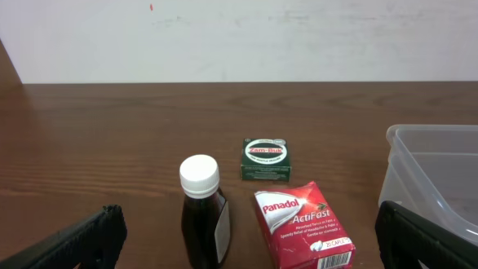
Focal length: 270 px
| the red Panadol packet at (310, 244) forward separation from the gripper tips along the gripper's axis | 9 centimetres |
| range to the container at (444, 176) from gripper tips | 28 centimetres |
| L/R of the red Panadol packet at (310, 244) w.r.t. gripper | right |
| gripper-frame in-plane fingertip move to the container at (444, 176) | right 21 centimetres, down 10 centimetres |
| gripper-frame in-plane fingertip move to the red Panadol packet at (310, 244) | right 6 centimetres, down 12 centimetres |
